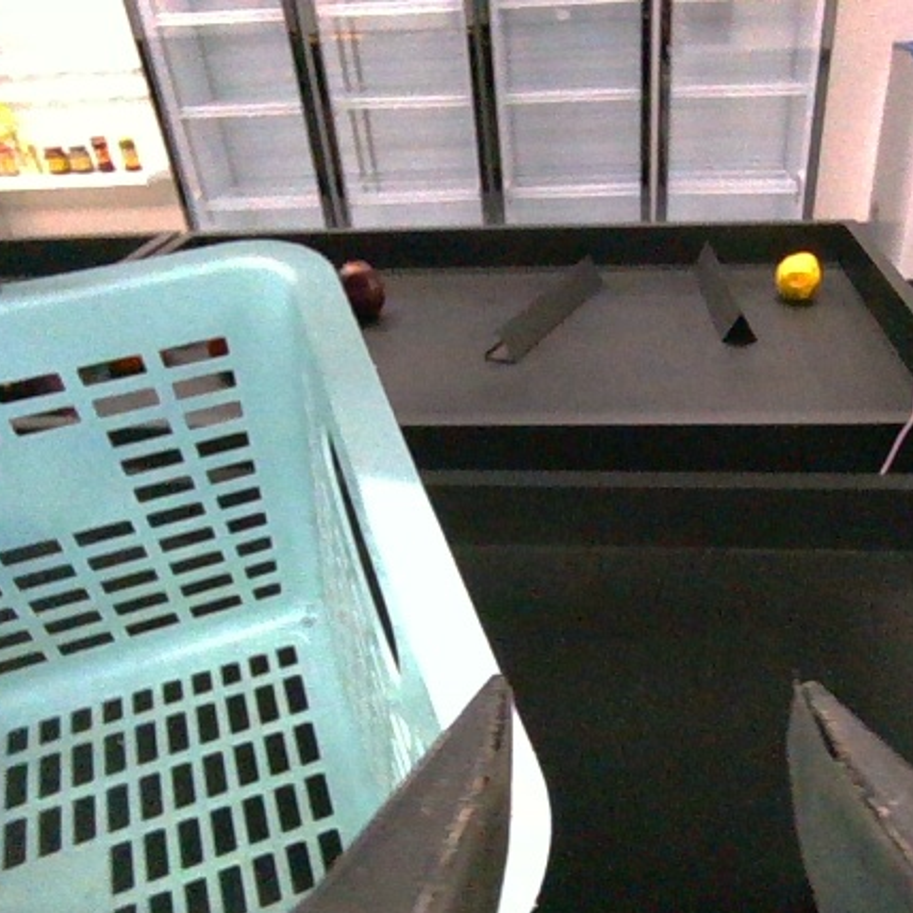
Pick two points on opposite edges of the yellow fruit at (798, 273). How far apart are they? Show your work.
Real span ≈ 8.0 cm
Endpoints: (798, 252), (798, 305)
Apparent span = 305 − 252 = 53 px
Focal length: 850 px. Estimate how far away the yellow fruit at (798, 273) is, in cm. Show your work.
Depth = focal length × real span / apparent span = 850 × 8.0 / 53 = 128.3 cm
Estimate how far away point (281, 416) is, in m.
0.354
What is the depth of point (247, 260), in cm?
31.9
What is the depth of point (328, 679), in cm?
39.9
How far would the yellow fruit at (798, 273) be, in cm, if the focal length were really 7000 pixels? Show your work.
Depth = focal length × real span / apparent span = 7000 × 8.0 / 53 = 1056.6 cm
